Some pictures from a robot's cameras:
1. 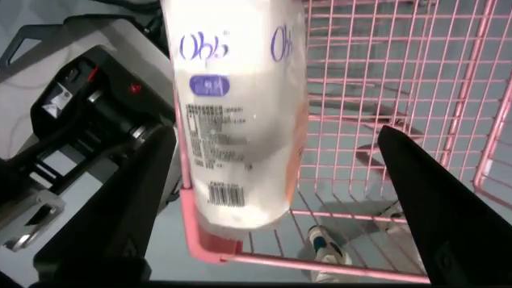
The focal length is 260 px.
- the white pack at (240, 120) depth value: 17cm
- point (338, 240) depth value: 114cm
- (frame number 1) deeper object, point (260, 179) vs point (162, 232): point (162, 232)
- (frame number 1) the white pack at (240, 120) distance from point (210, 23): 6cm
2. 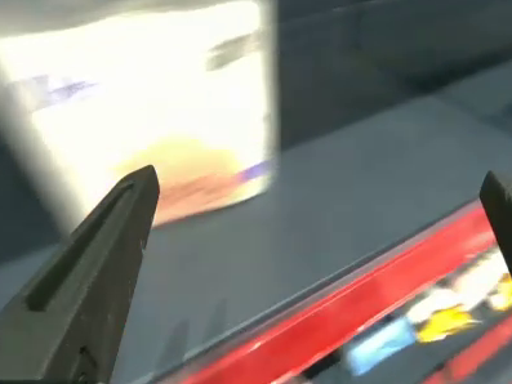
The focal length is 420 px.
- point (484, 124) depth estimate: 41cm
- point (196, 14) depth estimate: 25cm
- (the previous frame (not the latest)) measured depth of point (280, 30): 16cm
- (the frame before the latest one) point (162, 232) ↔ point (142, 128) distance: 51cm
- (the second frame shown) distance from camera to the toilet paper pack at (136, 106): 27cm
